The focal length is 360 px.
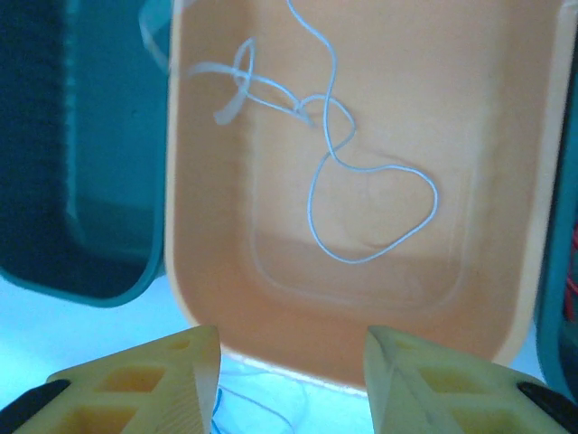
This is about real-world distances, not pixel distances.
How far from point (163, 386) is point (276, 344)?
123 millimetres

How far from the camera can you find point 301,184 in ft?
0.72

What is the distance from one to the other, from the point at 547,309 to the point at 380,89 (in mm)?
134

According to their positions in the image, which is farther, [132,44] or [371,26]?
[132,44]

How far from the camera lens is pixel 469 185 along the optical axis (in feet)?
0.60

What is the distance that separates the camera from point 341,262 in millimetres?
213

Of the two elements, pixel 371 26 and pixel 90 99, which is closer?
pixel 371 26

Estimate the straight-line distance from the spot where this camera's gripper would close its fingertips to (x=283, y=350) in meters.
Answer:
0.09

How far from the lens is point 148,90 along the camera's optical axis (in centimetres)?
25.7

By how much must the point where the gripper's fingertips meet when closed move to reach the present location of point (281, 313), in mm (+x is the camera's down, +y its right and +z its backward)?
(23, -5, -117)

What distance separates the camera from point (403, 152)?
0.644 ft

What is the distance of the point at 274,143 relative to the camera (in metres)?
0.22

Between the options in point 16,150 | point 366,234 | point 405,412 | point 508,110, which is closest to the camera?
point 405,412

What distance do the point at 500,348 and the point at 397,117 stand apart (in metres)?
0.12

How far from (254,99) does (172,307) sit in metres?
0.16

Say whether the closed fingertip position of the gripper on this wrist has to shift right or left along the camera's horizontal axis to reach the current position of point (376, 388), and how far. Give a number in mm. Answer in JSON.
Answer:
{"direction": "right", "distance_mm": 19}

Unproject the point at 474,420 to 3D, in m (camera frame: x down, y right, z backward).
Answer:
(0.035, 0.032, -0.060)

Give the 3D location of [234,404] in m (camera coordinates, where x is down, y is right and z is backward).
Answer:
(0.135, -0.038, -0.254)

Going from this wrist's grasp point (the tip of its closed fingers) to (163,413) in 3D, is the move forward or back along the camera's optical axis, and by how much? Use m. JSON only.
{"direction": "back", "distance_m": 0.037}

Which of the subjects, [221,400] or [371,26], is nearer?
[371,26]

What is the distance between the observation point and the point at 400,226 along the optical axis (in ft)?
0.65

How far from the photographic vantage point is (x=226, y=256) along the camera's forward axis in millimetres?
218

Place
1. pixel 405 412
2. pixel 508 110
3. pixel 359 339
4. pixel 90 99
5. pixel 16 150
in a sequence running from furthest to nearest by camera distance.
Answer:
1. pixel 90 99
2. pixel 16 150
3. pixel 359 339
4. pixel 508 110
5. pixel 405 412

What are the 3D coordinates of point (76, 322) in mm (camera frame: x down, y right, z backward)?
(92, -185, -308)

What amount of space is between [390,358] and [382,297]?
0.455ft

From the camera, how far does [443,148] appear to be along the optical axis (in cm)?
18.8

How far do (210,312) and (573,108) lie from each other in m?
0.18
